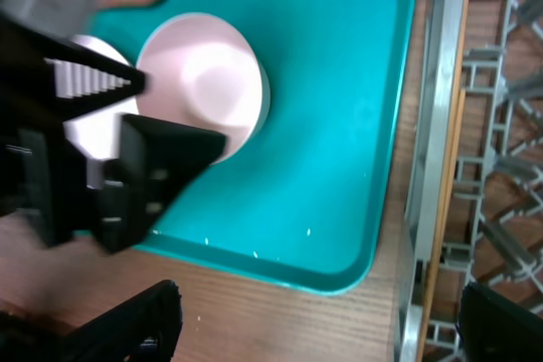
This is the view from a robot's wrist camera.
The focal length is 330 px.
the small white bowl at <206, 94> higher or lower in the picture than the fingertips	higher
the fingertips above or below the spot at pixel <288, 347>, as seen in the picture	above
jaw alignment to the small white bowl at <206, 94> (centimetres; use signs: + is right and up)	-10.9, +1.6
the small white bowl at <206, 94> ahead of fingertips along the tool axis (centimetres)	24.5
